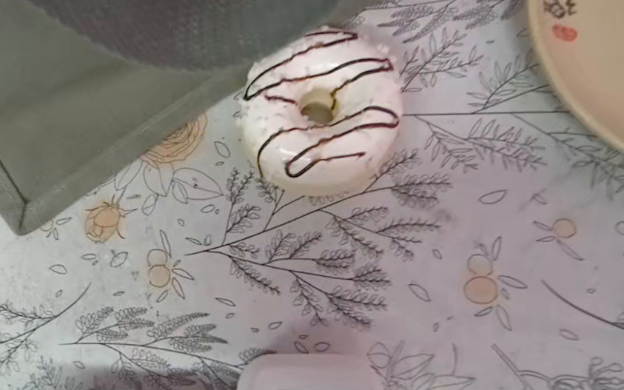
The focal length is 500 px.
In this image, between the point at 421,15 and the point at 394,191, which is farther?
the point at 421,15

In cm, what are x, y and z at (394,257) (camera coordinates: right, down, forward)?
(3.4, 2.7, 24.1)

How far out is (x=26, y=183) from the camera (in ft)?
0.746

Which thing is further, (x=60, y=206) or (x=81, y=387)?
(x=60, y=206)

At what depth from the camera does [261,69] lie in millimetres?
228

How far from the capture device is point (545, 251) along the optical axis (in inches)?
9.83

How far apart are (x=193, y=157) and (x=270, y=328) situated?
0.281 feet

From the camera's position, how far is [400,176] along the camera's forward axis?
0.827 feet

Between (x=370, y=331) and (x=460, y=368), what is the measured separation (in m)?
0.038

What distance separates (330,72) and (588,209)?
0.123m

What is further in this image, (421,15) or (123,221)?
(421,15)

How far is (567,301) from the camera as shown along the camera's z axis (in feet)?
0.803

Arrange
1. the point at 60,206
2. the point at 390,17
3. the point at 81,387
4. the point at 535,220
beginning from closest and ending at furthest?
the point at 81,387 → the point at 60,206 → the point at 535,220 → the point at 390,17

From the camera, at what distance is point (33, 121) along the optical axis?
0.773 feet

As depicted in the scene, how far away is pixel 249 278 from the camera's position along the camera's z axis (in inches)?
9.07

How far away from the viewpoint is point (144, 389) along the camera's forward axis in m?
0.209

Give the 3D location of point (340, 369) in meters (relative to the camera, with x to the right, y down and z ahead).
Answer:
(0.010, 0.062, 0.196)

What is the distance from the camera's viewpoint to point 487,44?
0.274 meters

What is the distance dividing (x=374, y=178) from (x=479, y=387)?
0.307 feet

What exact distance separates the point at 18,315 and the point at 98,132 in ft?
0.313

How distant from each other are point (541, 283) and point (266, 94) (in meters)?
0.138

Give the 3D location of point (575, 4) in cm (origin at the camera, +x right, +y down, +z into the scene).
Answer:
(11.0, -7.7, 27.8)

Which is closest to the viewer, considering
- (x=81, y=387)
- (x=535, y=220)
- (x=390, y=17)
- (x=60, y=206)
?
(x=81, y=387)
